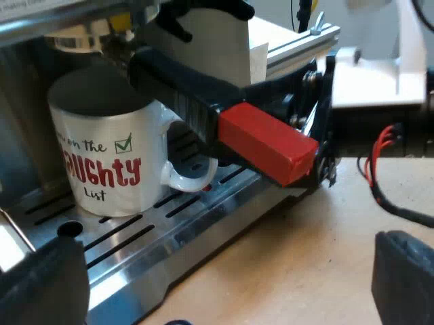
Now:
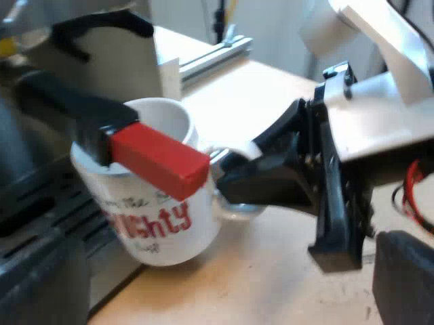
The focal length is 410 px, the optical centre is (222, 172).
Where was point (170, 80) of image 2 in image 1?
[258, 65]
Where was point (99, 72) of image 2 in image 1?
[194, 53]
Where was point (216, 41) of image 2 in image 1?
[299, 29]
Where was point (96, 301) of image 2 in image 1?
[178, 275]
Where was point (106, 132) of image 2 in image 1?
[216, 110]
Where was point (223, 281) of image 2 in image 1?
[300, 272]
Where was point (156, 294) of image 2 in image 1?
[233, 276]
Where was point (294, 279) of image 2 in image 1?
hidden
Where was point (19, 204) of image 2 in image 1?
hidden
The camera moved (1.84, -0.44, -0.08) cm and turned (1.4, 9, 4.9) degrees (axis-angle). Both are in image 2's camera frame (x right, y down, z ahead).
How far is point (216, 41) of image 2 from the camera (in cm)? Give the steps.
In image 1: (299, 29)
Lens distortion: small
Without the rotation = (299, 29) rotated by (-1.4, -9, -4.9) degrees = (222, 39)
Parallax in x = 222 - 216 = 6 px, too small to triangulate
Depth ~ 115.9 cm
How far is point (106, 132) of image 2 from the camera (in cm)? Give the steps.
In image 1: (216, 110)
Lens distortion: small
Without the rotation = (216, 110) rotated by (-1.4, -9, -4.9) degrees = (146, 123)
Parallax in x = 146 - 106 = 40 px
Pixels from centre = 146 - 222 = -76 px
Depth = (focal length * move right - pixels from centre * move ahead) / parallax = (410 * 1.84 - (-76) * (-0.08)) / 40 = (754.4 - 6.08) / 40 = 748.32 / 40 = 18.7 cm
